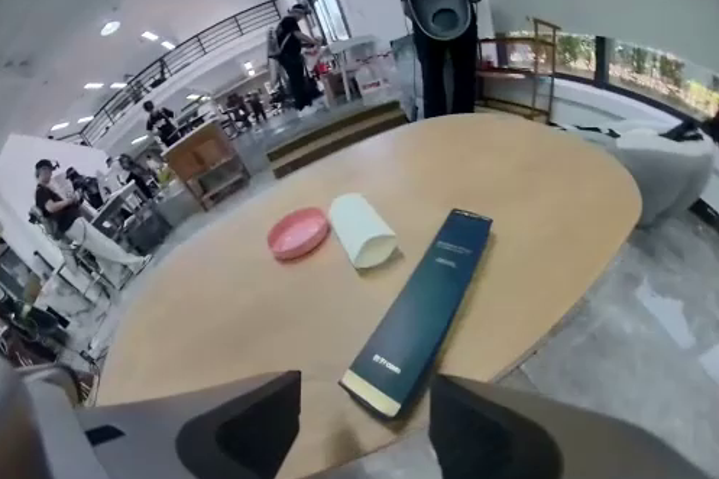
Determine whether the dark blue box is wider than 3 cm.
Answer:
Yes.
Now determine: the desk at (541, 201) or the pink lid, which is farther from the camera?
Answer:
pink lid
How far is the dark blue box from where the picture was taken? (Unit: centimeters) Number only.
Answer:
14.7
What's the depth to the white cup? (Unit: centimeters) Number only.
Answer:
20.3
